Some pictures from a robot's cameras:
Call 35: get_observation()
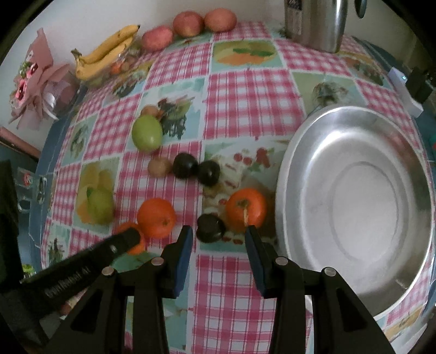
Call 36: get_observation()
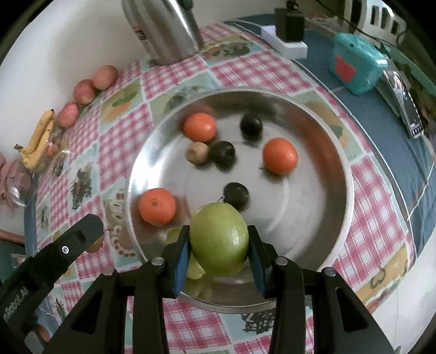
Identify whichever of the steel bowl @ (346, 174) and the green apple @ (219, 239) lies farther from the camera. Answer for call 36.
The steel bowl.

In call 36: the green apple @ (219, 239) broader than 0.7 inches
Yes.

